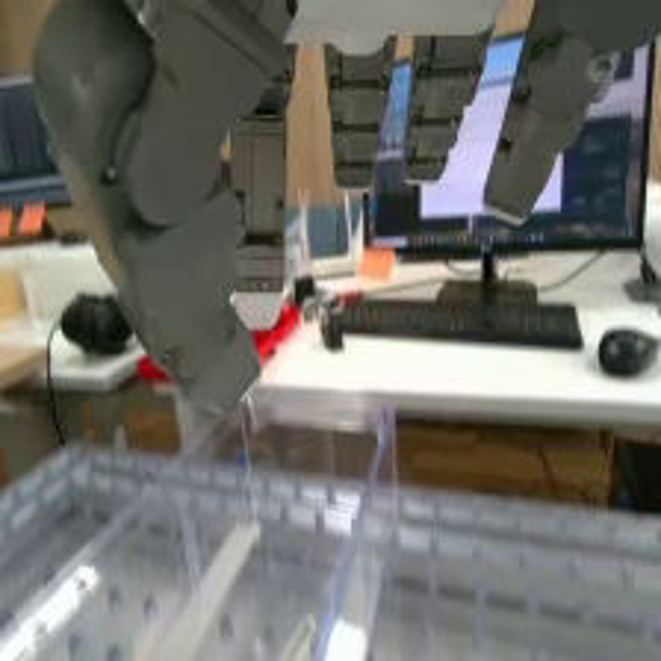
how far is the point at [39, 264] from the point at [237, 441] in real life
(in mm)
Answer:
~1153 mm
nearer the camera? the point at [461, 337] or the point at [331, 299]
Answer:
the point at [461, 337]
From this vantage point, how far off is the point at [334, 234]? (in mm)
Answer:
~2329 mm
